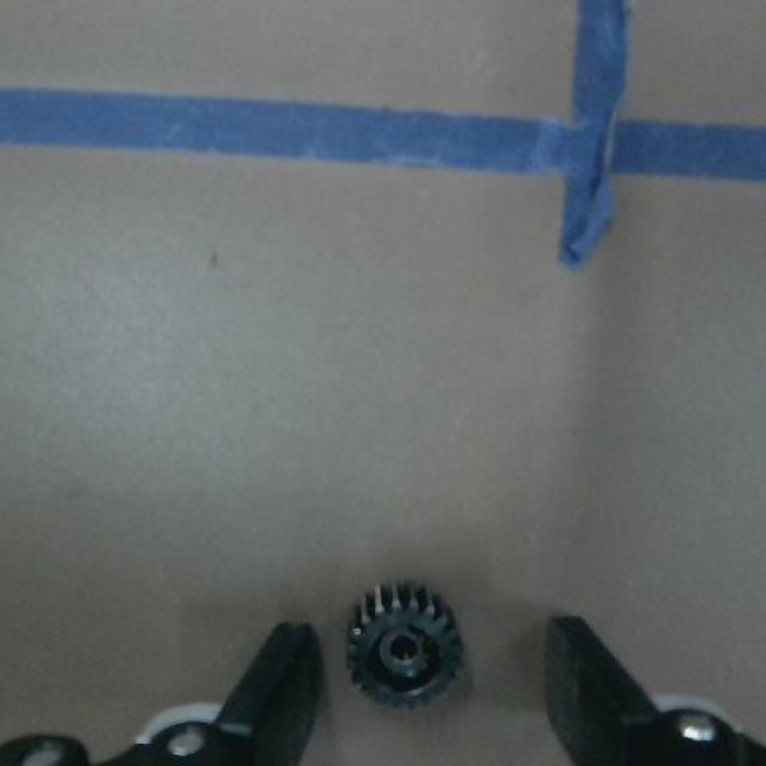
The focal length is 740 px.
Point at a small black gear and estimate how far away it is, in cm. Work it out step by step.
Position in the image: (404, 655)
Endpoints: (405, 583), (405, 706)
Span in the image = 706 - 583 = 123 px
Real span ≈ 2.3 cm
Depth = focal length · real span / span in the image = 740 · 2.3 / 123 = 13.8 cm
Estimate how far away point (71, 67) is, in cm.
13.5
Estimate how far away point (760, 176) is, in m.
0.140
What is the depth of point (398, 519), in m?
0.145
